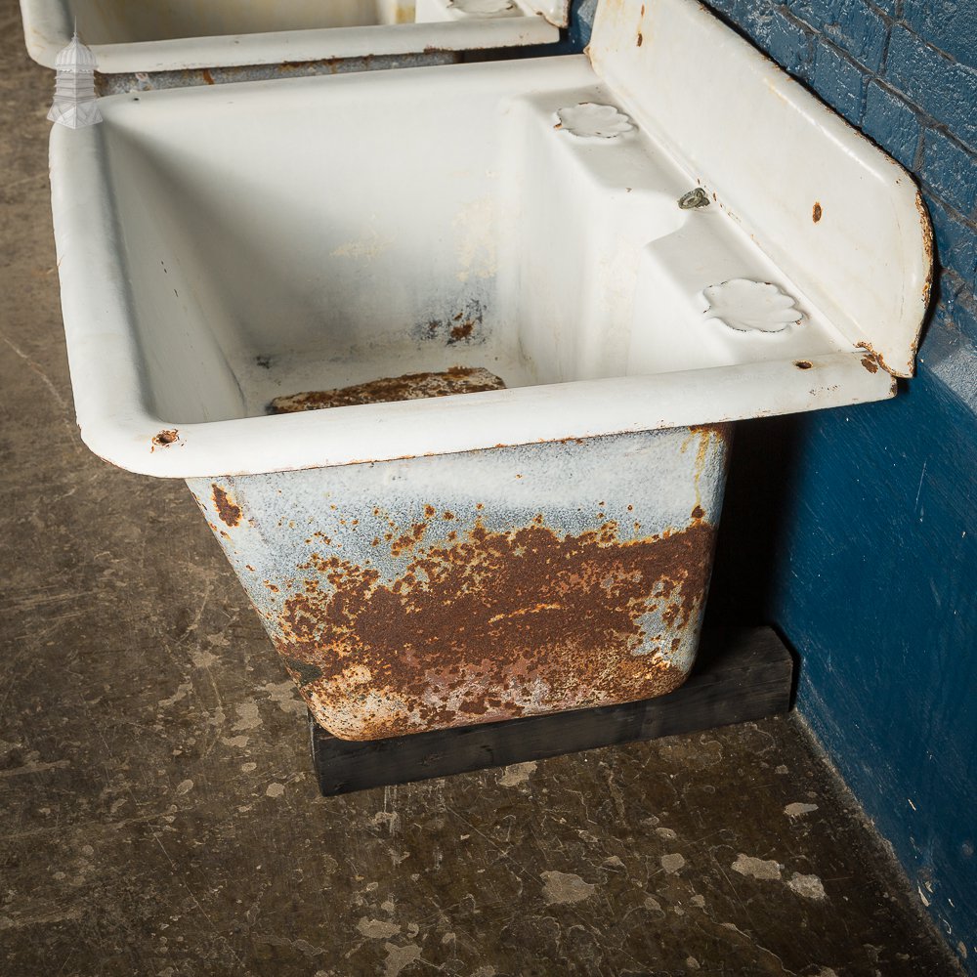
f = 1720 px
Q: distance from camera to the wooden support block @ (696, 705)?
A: About 169.1 cm.
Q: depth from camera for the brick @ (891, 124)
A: That's 139.4 cm.
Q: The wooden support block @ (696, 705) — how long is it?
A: Best guess, 47.0 cm.
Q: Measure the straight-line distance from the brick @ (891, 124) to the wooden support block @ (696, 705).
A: ~60.1 cm
